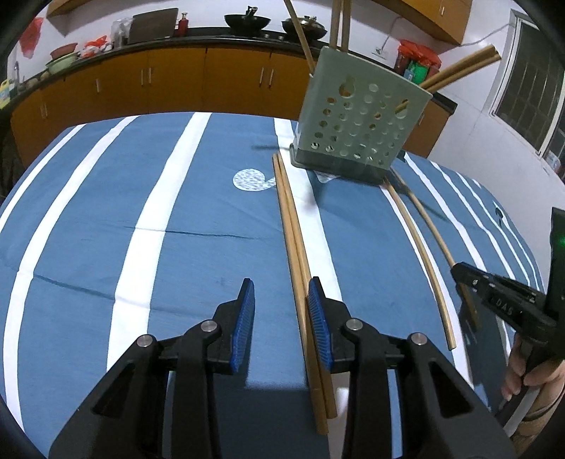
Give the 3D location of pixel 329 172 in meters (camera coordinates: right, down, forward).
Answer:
(0.059, -0.069, 0.258)

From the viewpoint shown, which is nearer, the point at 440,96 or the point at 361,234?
the point at 361,234

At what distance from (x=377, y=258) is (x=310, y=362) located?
0.112 m

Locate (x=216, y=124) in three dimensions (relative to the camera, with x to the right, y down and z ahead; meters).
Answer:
(-0.096, -0.154, 0.285)

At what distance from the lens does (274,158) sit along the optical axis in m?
0.248

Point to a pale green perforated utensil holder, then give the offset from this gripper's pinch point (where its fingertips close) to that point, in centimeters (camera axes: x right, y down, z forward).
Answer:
(360,116), offset (8.3, -15.5, 6.9)

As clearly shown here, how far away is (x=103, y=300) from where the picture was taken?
0.105 metres

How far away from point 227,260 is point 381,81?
218 millimetres

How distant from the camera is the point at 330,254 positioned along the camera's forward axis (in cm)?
17.4

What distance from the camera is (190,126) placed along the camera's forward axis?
270 mm

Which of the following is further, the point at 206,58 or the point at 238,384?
the point at 206,58

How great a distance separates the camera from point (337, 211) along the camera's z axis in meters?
0.212

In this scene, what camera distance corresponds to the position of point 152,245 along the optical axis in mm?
144

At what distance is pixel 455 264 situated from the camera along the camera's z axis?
0.617ft

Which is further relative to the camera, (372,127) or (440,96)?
(440,96)

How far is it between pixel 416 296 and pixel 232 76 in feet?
4.508

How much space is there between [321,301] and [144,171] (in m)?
0.213

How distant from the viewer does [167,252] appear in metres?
0.143
